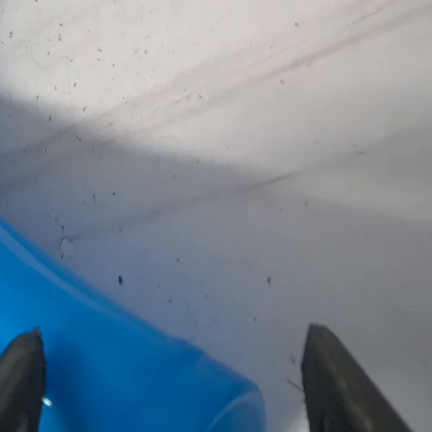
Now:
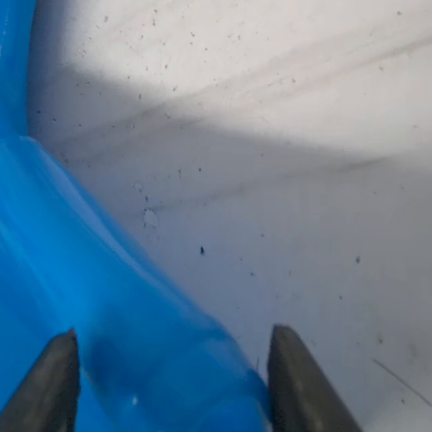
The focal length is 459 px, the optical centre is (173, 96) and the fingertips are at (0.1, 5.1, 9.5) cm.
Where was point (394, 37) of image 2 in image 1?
[293, 49]
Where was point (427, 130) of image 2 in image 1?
[327, 145]
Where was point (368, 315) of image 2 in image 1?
[281, 335]
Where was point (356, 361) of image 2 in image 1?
[272, 383]
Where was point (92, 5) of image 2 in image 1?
out of view
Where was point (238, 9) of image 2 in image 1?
[143, 21]
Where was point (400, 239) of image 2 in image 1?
[307, 256]
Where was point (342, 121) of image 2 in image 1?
[248, 137]
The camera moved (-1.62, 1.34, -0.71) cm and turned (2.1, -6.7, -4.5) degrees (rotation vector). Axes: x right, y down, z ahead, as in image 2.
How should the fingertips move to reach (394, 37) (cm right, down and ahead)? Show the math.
In image 1: (293, 49)
Lens distortion: small
Without the rotation = (293, 49) rotated by (-2.1, 6.7, 4.5) degrees = (355, 76)
Parallax in x = 355 - 394 = -39 px
Pixels from centre = 355 - 173 = 182 px
Depth = (focal length * move right - pixels from centre * move ahead) / parallax = (459 * (-1.62) - 182 * (-0.71)) / (-39) = (-743.58 - (-129.22)) / (-39) = -614.36 / (-39) = 15.8 cm
Right of the camera = (x - centre x) * depth / focal length = (394 - 173) * 15.8 / 459 = 7.6 cm
Down from the camera = (y - centre y) * depth / focal length = (37 - 96) * 15.8 / 459 = -2.0 cm
From the fingertips = (right, down, depth) - fingertips = (7.6, -2.0, 15.8) - (0.1, 5.1, 9.5) = (7.5, -7.1, 6.3) cm
Between the fingers? no
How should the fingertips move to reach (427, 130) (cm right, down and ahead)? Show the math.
In image 1: (327, 145)
Lens distortion: small
Without the rotation = (327, 145) rotated by (-2.1, 6.7, 4.5) degrees = (385, 180)
Parallax in y = 180 - 130 = 50 px
Pixels from centre = 180 - 96 = 84 px
Depth = (focal length * move down - pixels from centre * move ahead) / parallax = (459 * 1.34 - 84 * (-0.71)) / 50 = (615.06 - (-59.64)) / 50 = 674.7 / 50 = 13.5 cm
Right of the camera = (x - centre x) * depth / focal length = (427 - 173) * 13.5 / 459 = 7.5 cm
Down from the camera = (y - centre y) * depth / focal length = (130 - 96) * 13.5 / 459 = 1.0 cm
From the fingertips = (right, down, depth) - fingertips = (7.5, 1.0, 13.5) - (0.1, 5.1, 9.5) = (7.4, -4.1, 4.0) cm
Between the fingers? no
